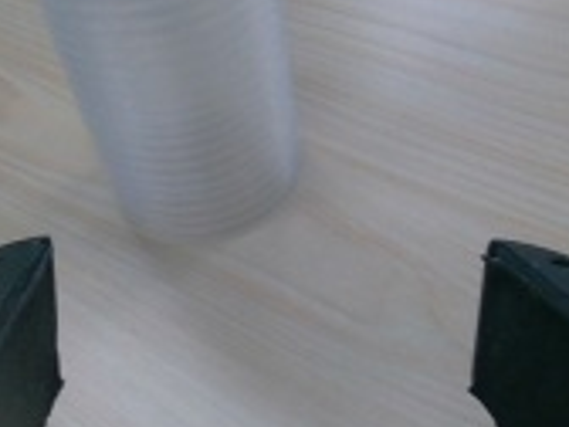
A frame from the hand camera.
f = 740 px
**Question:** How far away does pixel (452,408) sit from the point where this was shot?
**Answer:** approx. 20.0 cm

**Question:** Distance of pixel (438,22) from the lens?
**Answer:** approx. 32.6 cm

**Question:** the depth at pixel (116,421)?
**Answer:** approx. 20.6 cm

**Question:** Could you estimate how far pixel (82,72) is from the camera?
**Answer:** approx. 21.3 cm

